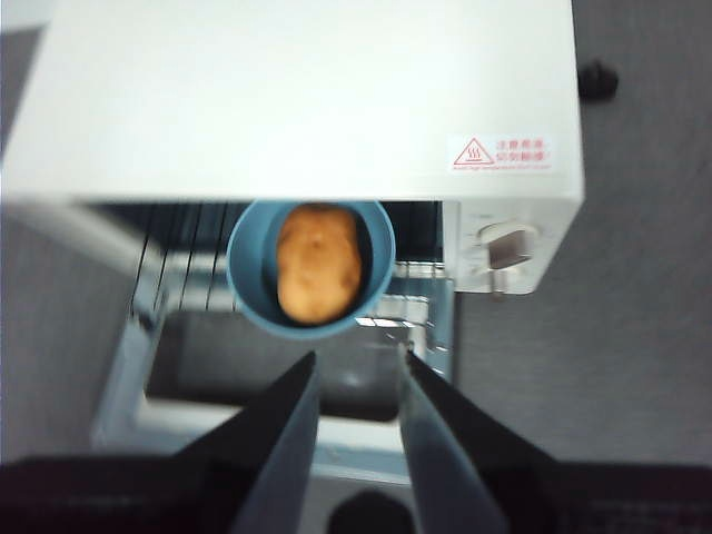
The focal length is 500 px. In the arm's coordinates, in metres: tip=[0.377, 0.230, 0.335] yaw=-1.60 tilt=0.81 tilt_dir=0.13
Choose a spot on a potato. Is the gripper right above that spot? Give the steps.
Potato: at (319, 261)
Going straight down, the gripper lands at: (419, 450)
Error right in the image: about -0.057 m
Error up in the image: about 0.109 m
Image right, in the arm's axes = (cos(yaw), sin(yaw)) = (cos(-1.60), sin(-1.60)) = (-0.029, -1.000)
Image up, in the arm's axes = (-sin(yaw), cos(yaw)) = (1.000, -0.029)
Move = error right * image right + error up * image up = -0.057 * (-0.029, -1.000) + 0.109 * (1.000, -0.029) = (0.111, 0.054) m
New position = tip + move = (0.377, 0.230) + (0.111, 0.054) = (0.488, 0.284) m
Length of the move = sqrt(0.111^2 + 0.054^2) = 0.123 m
Lined up (within 0.02 m)? 0.123 >= 0.02, so no
